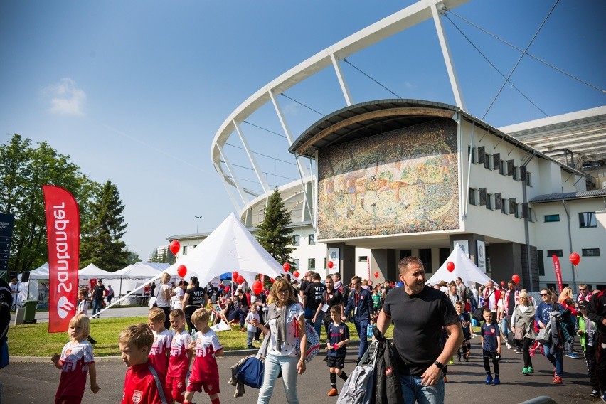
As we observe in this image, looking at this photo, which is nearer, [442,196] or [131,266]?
[442,196]

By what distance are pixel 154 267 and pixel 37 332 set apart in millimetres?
20205

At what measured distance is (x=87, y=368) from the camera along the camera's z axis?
4.86 metres

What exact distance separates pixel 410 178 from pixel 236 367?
26.5 meters

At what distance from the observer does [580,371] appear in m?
10.1

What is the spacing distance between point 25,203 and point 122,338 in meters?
39.5

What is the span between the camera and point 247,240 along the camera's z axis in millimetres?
16219

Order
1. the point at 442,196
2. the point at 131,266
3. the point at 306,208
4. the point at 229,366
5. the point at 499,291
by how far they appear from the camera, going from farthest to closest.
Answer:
the point at 306,208 > the point at 131,266 > the point at 442,196 > the point at 499,291 > the point at 229,366

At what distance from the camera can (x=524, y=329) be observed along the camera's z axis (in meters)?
9.61

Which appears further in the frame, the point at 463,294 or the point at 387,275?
the point at 387,275

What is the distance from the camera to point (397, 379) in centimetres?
362

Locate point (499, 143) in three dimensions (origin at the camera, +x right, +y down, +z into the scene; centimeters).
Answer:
(1490, -445, 3319)

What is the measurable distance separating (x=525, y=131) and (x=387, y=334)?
29.3 metres

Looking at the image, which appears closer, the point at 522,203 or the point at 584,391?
the point at 584,391

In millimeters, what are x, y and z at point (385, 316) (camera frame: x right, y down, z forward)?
(777, 1079, 4141)

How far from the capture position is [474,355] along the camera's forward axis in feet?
40.6

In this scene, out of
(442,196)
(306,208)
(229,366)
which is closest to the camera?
(229,366)

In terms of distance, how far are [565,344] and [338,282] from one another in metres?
7.09

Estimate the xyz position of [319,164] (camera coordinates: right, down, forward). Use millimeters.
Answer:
(1371, -3200, 37531)

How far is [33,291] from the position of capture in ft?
96.6

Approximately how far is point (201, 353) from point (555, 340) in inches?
283

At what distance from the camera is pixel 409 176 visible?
100 ft

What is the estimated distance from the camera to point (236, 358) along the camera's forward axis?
11688 millimetres
